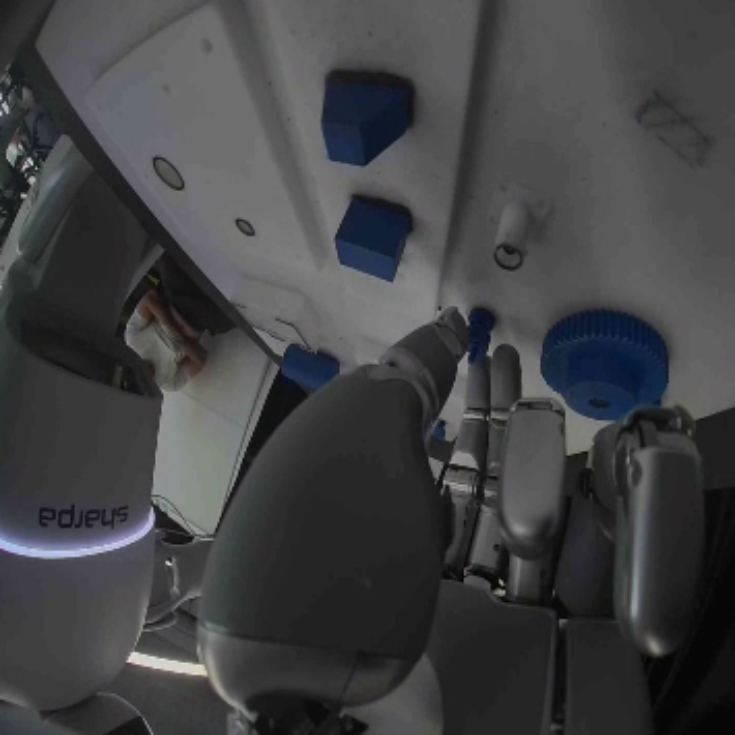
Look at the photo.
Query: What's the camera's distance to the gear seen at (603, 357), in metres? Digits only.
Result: 0.082
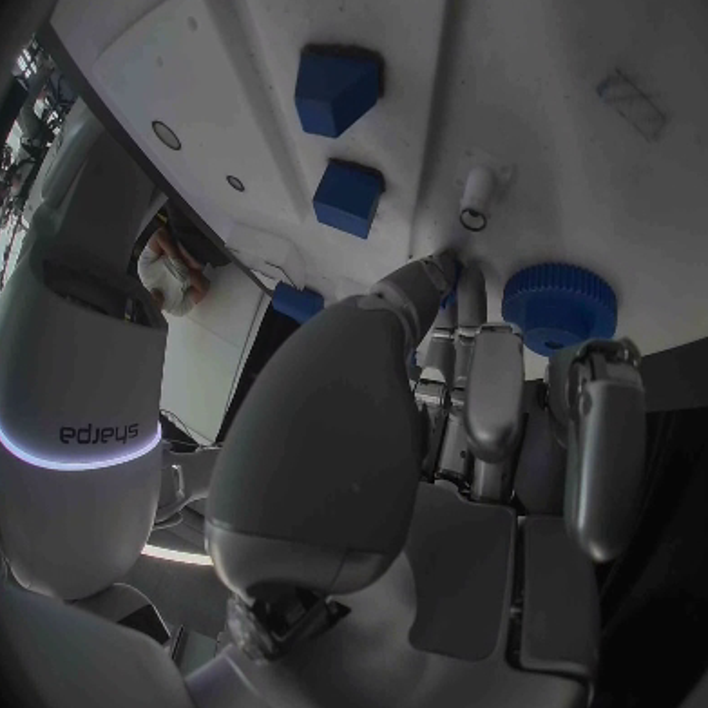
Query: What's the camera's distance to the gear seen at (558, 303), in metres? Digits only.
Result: 0.077
